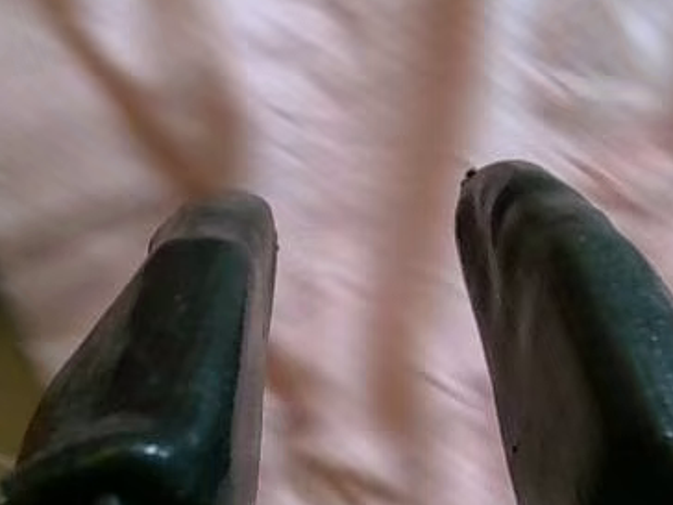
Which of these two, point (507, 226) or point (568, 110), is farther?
point (568, 110)

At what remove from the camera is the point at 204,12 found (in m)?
0.197

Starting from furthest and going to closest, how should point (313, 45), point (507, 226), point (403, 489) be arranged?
point (313, 45), point (403, 489), point (507, 226)

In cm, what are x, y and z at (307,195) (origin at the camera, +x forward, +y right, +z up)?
(18.3, -0.7, 1.4)

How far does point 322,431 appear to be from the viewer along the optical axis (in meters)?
0.168

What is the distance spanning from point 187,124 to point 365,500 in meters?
0.100

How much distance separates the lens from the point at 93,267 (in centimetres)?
18.1

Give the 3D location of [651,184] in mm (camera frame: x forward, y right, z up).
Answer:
(199, 86, 19)

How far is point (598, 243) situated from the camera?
0.070m

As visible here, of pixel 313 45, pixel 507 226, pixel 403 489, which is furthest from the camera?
pixel 313 45

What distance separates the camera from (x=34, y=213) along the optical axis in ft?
0.592

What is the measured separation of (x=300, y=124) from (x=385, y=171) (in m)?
0.025

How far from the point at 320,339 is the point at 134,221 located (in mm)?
54

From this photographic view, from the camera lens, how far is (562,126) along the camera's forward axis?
19.9cm

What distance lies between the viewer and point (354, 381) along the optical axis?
0.171 m

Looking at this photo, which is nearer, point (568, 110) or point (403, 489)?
point (403, 489)

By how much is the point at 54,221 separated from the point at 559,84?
13.7cm

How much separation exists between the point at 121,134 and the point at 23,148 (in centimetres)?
2.4

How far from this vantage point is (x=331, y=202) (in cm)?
18.3

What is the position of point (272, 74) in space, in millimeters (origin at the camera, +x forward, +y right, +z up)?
(192, -17, 46)

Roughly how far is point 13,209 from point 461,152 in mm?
113

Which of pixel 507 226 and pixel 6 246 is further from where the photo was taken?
pixel 6 246

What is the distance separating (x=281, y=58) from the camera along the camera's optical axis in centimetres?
19.4
